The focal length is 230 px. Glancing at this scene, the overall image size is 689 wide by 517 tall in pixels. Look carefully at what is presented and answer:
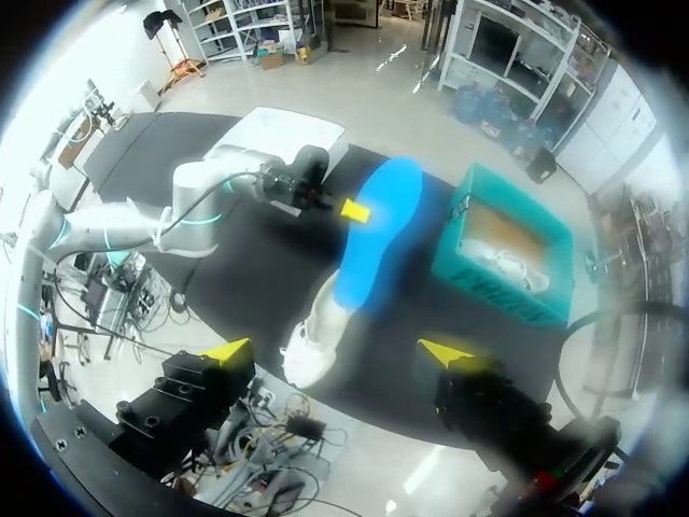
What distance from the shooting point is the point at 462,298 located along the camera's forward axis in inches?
20.58

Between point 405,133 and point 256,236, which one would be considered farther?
point 405,133

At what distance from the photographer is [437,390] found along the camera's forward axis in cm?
7.4

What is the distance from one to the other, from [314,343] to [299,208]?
0.806 ft

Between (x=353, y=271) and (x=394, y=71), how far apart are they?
3.126m

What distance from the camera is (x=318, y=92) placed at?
78.94 inches

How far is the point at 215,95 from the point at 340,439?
3969 mm

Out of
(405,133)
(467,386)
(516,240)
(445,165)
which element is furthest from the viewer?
(405,133)

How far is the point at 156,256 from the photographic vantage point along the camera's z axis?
0.609 meters

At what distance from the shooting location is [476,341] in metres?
0.486

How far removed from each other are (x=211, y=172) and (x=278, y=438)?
1.275m

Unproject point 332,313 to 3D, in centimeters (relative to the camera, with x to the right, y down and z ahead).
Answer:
(-1.1, 10.4, 44.2)

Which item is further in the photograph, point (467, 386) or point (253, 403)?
point (253, 403)

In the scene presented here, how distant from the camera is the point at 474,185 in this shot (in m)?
0.544

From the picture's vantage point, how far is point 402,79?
2043 mm

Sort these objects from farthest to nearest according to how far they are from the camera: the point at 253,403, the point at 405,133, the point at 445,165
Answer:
the point at 405,133
the point at 445,165
the point at 253,403

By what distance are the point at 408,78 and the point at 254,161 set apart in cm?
288.5

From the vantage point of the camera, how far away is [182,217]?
32.5cm

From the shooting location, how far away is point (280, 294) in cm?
55.0

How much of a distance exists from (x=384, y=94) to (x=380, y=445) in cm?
301.9

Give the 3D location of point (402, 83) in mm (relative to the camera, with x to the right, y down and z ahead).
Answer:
(767, -2110, 2008)

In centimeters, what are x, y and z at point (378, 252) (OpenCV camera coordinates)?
(6.1, -1.3, 33.6)

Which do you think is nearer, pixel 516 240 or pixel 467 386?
pixel 467 386
